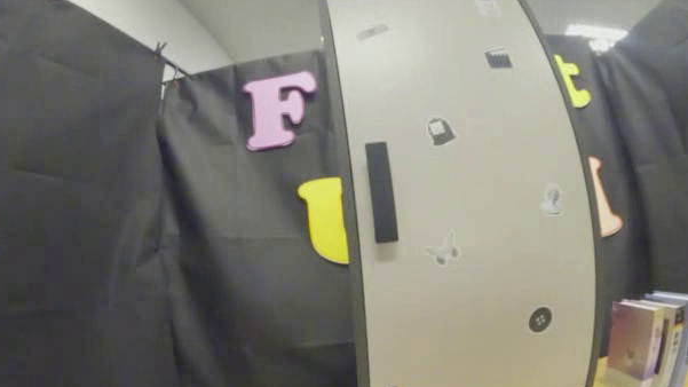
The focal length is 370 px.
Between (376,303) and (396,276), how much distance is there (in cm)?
5.3

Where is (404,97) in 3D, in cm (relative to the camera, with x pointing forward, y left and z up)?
(55.2, -9.8, 17.0)

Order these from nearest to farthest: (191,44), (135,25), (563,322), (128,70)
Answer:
(563,322), (128,70), (135,25), (191,44)

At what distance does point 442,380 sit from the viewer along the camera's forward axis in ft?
1.539

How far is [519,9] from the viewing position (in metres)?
0.578

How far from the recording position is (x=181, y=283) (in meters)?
1.115

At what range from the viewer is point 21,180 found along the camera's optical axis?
650 millimetres

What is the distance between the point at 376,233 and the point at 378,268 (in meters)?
0.058

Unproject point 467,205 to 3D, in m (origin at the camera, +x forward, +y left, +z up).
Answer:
(0.516, -0.183, -0.019)

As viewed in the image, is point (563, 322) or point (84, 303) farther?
point (84, 303)

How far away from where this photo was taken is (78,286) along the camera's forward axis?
0.763 metres

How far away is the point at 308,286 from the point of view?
1.098 meters

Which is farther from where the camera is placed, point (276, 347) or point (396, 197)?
point (276, 347)

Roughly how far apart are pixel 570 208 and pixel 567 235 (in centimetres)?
4.6

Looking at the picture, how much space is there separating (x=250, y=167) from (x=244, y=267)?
41.2 centimetres

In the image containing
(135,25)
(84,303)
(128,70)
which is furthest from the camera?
(135,25)

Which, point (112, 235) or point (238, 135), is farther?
point (238, 135)

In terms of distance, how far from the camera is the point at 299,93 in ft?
4.585

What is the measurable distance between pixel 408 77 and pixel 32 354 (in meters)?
1.052

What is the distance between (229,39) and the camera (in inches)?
119.07

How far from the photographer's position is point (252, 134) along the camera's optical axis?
1351 mm

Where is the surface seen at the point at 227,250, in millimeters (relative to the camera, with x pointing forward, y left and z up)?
(1151, 385, -214)

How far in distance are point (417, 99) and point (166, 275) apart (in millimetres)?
1047
